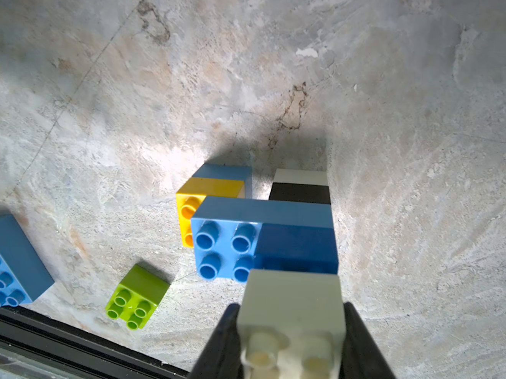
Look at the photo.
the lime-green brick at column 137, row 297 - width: 3.1 centimetres
